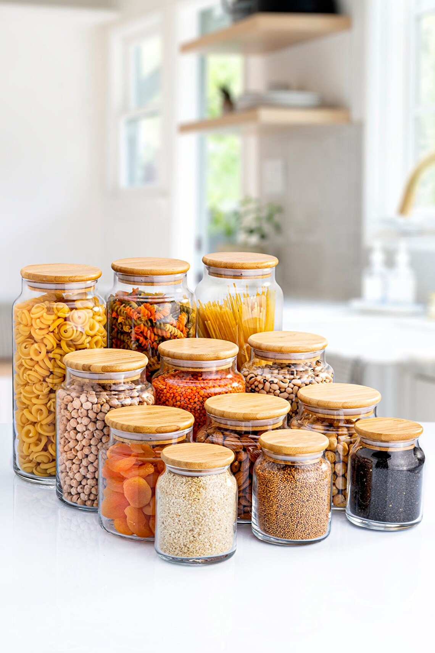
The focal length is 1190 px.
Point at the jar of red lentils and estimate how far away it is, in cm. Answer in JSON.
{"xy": [195, 374], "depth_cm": 135.8}
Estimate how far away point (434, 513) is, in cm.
135.7
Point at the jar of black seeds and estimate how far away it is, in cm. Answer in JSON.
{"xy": [386, 475], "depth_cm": 126.2}
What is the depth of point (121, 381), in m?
1.307
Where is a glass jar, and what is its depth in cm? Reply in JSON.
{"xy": [42, 354], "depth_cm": 137.5}
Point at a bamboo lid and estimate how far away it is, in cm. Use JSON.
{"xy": [149, 419], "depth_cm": 124.5}
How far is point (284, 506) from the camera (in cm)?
123.0
